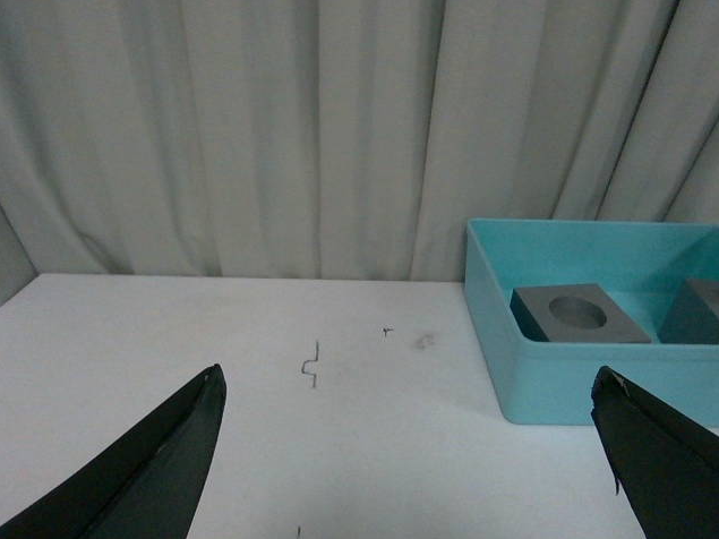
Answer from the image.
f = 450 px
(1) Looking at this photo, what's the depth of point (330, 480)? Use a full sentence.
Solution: From the viewpoint of this photo, point (330, 480) is 14.1 inches away.
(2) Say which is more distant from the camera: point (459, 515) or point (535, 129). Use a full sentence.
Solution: Of point (459, 515) and point (535, 129), the one with the larger depth is point (535, 129).
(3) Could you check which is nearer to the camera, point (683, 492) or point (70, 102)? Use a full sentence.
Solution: When point (683, 492) and point (70, 102) are compared by distance to the camera, the closer is point (683, 492).
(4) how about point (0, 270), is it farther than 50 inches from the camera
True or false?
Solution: False.
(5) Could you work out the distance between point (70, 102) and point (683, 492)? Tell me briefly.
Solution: Straight-line distance, point (70, 102) to point (683, 492): 23.2 inches.
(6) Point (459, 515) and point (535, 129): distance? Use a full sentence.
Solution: The actual distance between point (459, 515) and point (535, 129) is close to 15.5 inches.
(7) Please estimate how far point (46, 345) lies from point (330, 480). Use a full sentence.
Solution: The distance of point (46, 345) from point (330, 480) is about 14.1 inches.
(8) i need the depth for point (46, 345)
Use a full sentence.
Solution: As far as I can tell, point (46, 345) is 19.4 inches from the camera.
